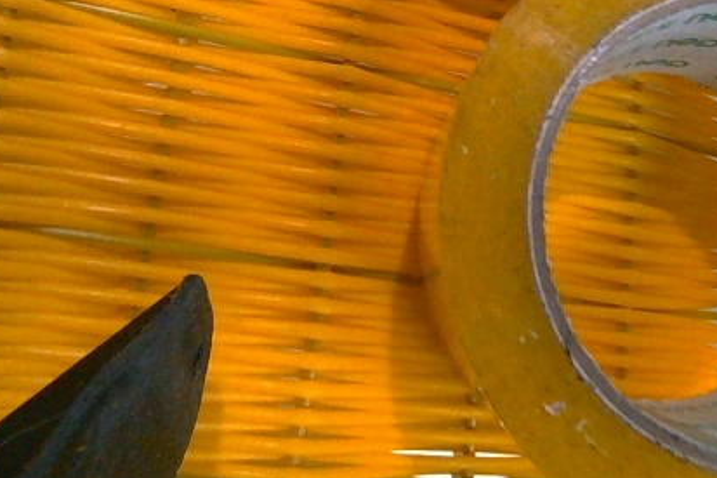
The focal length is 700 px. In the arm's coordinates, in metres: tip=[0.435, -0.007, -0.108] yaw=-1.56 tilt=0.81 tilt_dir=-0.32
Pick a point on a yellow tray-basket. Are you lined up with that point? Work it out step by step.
Yellow tray-basket: pixel (148, 72)
Spot straight below the gripper: (465, 307)
Error right in the image ≈ -0.052 m
Error up in the image ≈ 0.046 m
Image right, in the arm's axes = (cos(yaw), sin(yaw)) = (cos(-1.56), sin(-1.56)) = (0.011, -1.000)
Image up, in the arm's axes = (-sin(yaw), cos(yaw)) = (1.000, 0.011)
Move = error right × image right + error up × image up = -0.052 × (0.011, -1.000) + 0.046 × (1.000, 0.011) = (0.045, 0.053) m
Target = tip + move = (0.435, -0.007) + (0.045, 0.053) = (0.480, 0.046) m
Distance to move = √(0.045² + 0.053²) = 0.070 m
Lined up (within 0.02 m)? 0.070 ≥ 0.02, so no
